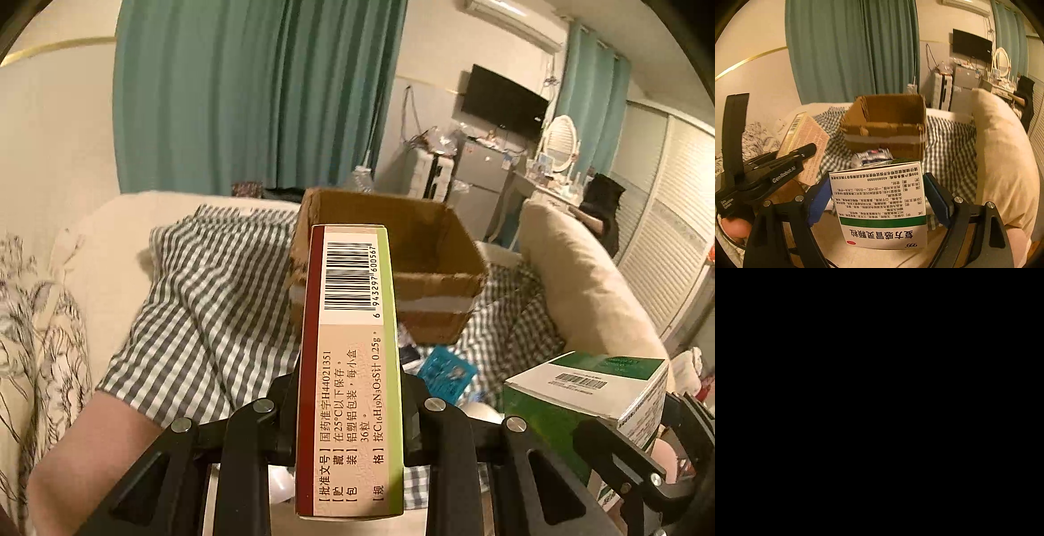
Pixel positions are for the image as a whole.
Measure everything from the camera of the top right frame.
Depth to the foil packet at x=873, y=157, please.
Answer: 36.1 cm
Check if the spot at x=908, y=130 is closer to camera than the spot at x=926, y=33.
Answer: Yes
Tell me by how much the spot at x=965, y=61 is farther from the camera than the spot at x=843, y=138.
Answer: 84.0 cm
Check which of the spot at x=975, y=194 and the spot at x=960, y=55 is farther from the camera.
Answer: The spot at x=960, y=55
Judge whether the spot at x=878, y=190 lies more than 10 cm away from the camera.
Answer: No
